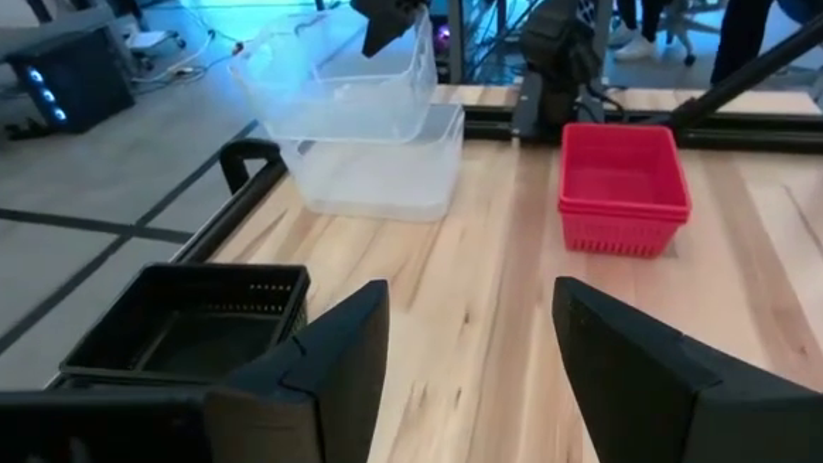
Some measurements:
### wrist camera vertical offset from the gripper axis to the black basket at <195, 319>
down 176 mm

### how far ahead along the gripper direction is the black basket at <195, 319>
around 270 mm

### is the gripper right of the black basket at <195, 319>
yep

